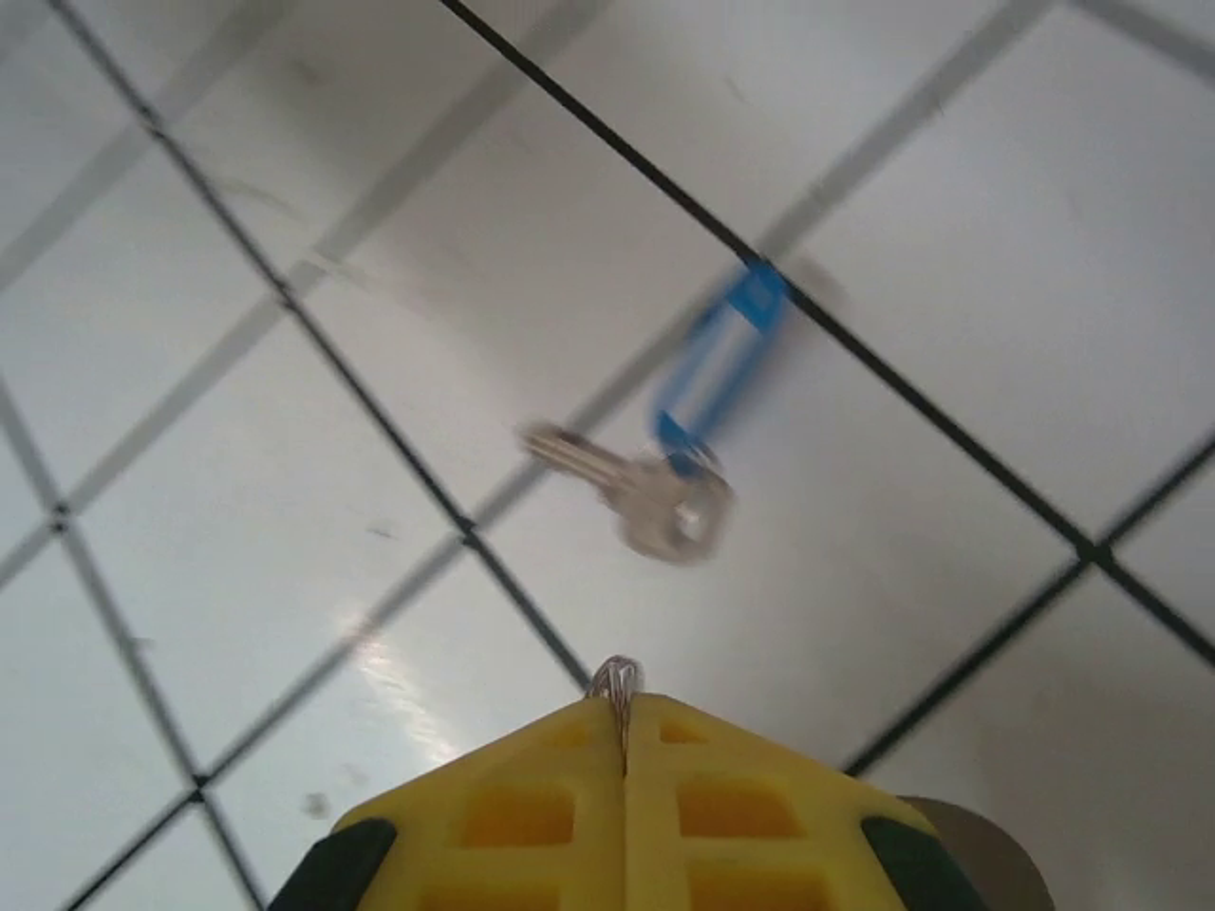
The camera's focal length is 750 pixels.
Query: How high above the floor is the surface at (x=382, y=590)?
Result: 0.000 metres.
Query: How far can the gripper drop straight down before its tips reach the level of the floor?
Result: 0.079 metres.
